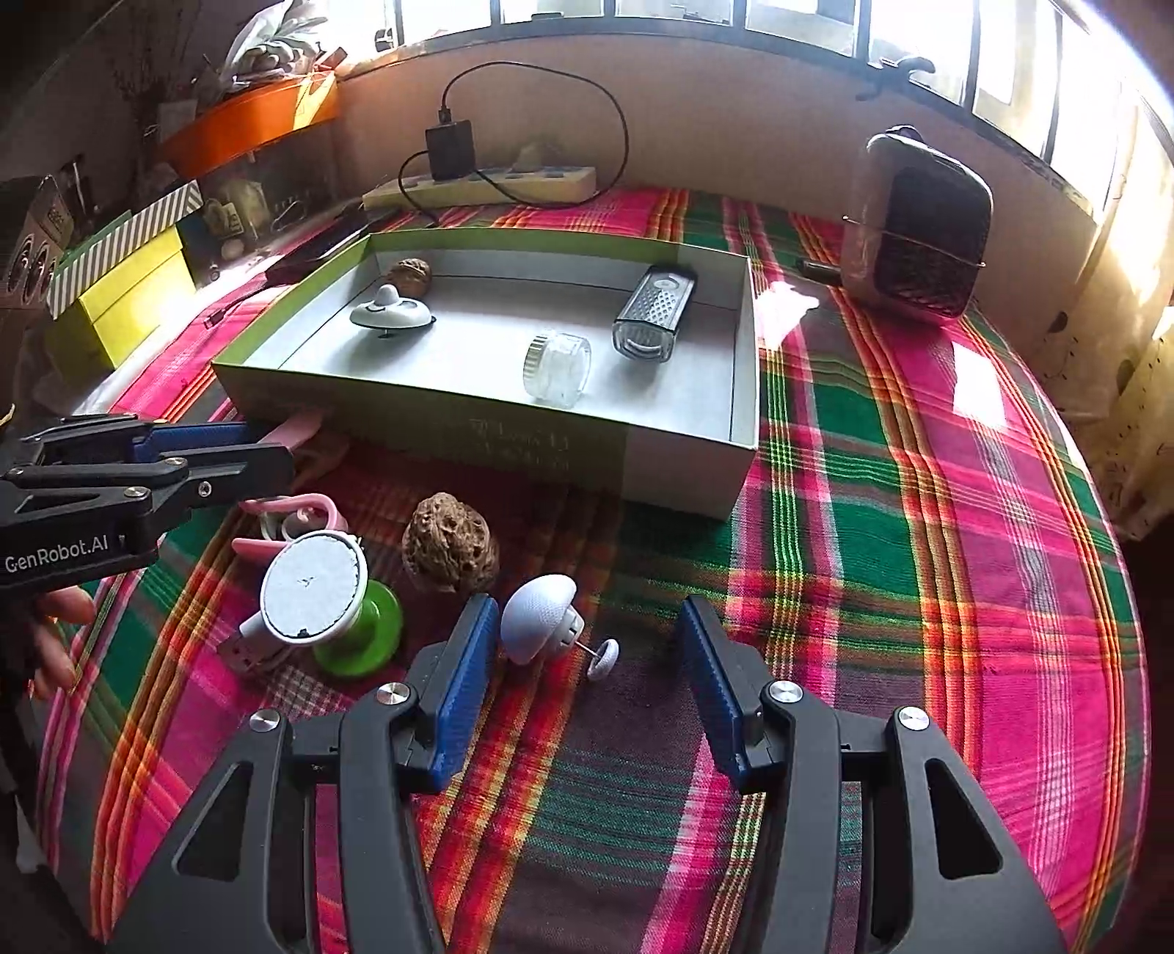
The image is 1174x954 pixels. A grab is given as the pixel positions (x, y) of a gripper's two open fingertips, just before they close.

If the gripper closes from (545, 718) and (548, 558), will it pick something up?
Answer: Yes

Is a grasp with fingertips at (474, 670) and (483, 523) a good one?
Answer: No

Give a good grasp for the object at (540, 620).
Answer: [[464, 649], [621, 613]]

